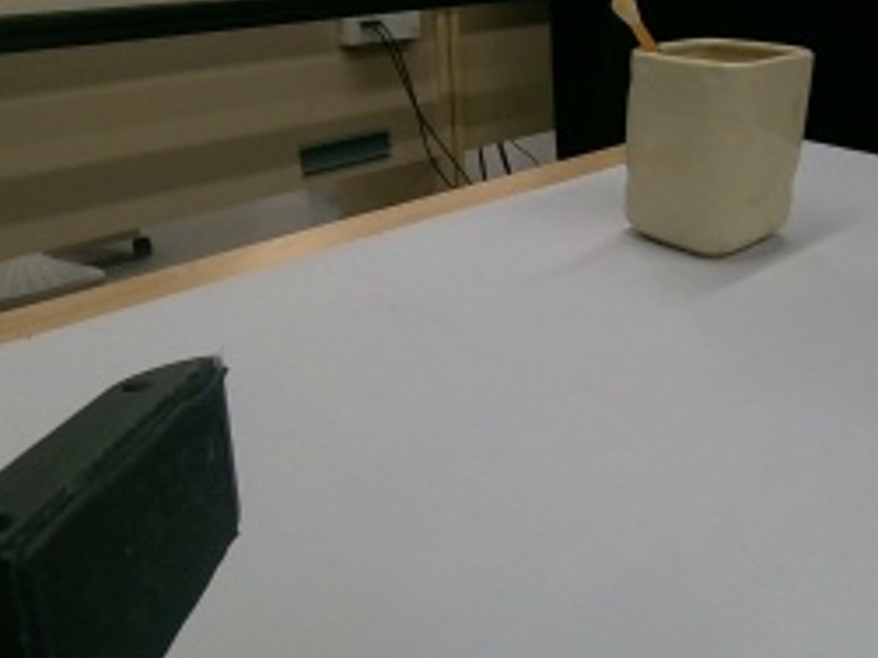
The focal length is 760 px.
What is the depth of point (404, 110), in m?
1.629
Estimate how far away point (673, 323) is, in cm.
37.0
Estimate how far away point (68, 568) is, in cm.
6.2
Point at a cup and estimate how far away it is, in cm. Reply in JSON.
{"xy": [718, 92], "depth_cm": 38.8}
